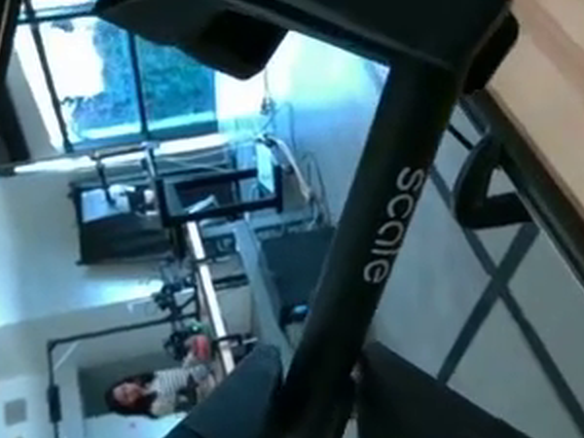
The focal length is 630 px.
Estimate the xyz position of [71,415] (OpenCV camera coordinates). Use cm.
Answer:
(-136.6, 121.3, 375.0)

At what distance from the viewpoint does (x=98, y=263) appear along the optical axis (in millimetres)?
4107

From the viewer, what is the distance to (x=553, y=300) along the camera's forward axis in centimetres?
190.7

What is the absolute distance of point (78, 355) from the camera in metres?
3.94

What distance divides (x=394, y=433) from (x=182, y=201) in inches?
171.96

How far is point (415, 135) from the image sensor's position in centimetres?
8.5

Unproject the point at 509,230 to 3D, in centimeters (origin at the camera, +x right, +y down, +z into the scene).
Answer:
(69.3, 4.0, 206.6)

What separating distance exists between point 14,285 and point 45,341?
46.5cm

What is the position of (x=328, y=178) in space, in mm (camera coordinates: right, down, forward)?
(204, -233, 3734)

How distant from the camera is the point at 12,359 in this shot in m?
3.88

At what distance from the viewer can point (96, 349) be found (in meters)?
3.97

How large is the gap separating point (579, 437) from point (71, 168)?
3.75 metres

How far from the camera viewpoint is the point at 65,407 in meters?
3.76

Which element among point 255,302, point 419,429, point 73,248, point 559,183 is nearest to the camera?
point 419,429

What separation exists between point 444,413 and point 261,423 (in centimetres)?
2.2

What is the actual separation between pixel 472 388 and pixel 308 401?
258.7cm

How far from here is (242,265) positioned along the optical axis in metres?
3.92

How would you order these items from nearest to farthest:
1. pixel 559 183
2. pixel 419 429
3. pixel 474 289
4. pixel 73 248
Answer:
pixel 419 429 < pixel 559 183 < pixel 474 289 < pixel 73 248

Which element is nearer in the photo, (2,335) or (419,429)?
(419,429)

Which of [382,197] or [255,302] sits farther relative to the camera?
[255,302]

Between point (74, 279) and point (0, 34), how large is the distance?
14.117ft

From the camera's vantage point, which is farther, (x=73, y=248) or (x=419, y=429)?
(x=73, y=248)

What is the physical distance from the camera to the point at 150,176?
174.35 inches
